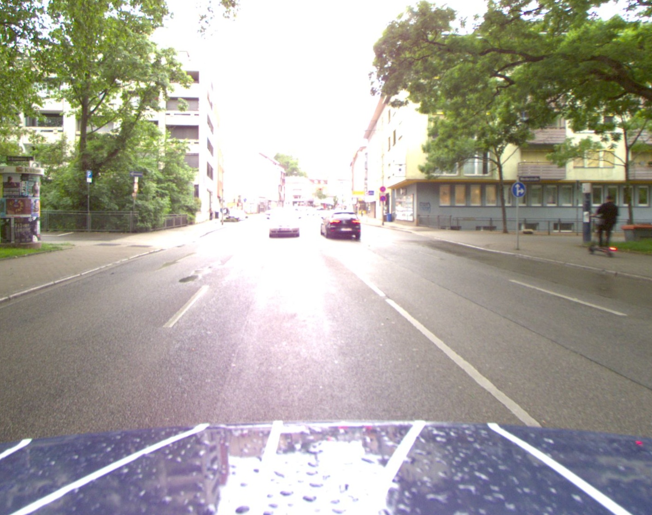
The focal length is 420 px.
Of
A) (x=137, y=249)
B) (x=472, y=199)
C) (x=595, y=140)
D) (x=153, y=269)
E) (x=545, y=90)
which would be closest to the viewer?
(x=153, y=269)

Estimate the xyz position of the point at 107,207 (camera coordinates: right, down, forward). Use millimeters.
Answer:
(-13760, -3090, 24590)

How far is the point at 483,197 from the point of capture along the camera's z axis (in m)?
36.3

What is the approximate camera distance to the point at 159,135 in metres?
28.0

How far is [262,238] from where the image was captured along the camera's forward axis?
22180mm

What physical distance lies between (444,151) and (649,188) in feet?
75.9

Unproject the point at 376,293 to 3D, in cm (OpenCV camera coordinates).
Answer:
(88, 64, 820)

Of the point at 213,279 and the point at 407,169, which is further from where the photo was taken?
the point at 407,169

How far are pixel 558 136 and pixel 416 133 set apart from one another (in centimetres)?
1107

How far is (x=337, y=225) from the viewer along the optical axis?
65.0ft

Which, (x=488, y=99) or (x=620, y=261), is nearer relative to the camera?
(x=620, y=261)

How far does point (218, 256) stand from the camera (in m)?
14.5

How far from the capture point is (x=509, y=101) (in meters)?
22.0

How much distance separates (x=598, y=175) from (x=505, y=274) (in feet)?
102

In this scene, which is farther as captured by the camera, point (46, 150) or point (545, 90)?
point (46, 150)

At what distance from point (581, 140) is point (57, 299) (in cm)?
3928

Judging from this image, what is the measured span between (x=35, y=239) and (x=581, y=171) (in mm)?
38364

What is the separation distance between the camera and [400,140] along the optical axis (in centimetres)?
3769

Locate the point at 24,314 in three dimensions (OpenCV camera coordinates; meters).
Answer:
(-5.12, 0.97, 6.69)

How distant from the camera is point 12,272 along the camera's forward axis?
386 inches

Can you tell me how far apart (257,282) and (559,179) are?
111ft

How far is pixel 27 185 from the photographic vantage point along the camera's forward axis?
41.9ft

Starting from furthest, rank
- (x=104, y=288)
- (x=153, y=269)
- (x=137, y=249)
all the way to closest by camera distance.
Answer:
(x=137, y=249) > (x=153, y=269) > (x=104, y=288)
